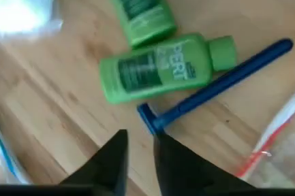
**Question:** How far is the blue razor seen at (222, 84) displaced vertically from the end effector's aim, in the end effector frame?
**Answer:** up 0.6 inches

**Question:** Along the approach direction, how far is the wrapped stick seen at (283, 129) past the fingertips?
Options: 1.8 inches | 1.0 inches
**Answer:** 1.8 inches

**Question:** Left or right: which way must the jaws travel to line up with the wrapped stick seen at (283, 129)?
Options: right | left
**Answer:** right

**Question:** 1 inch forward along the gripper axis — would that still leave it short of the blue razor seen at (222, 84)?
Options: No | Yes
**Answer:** Yes

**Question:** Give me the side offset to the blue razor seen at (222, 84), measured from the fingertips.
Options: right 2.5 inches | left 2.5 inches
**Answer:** right 2.5 inches

